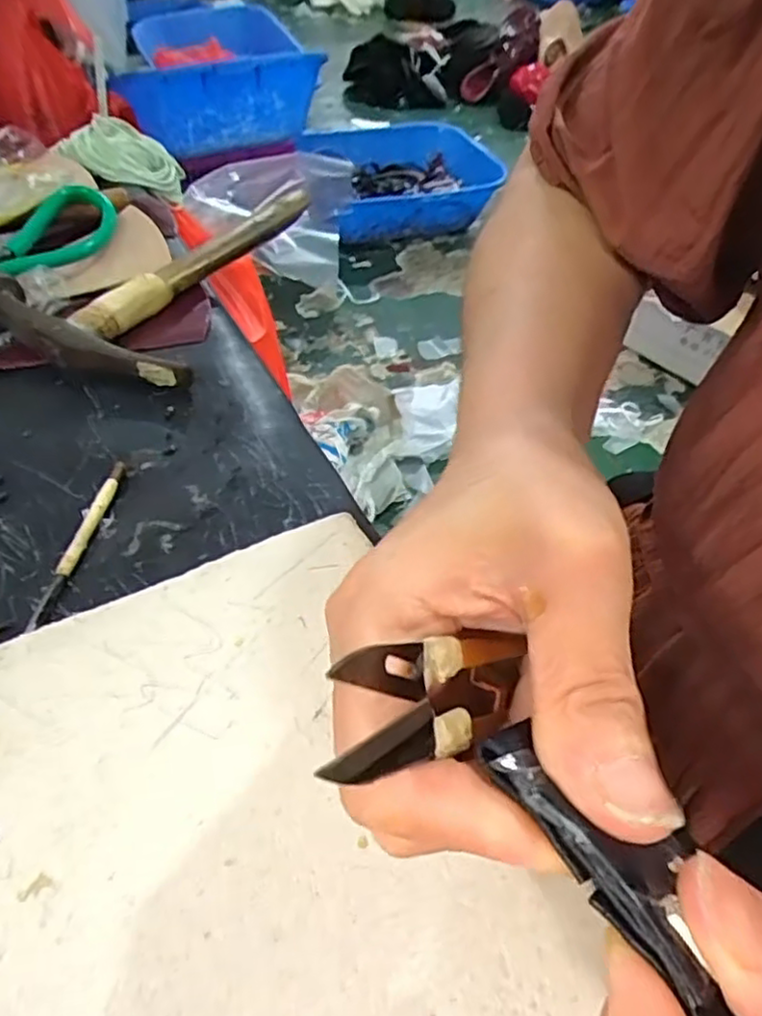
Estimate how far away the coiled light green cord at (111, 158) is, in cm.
55.7
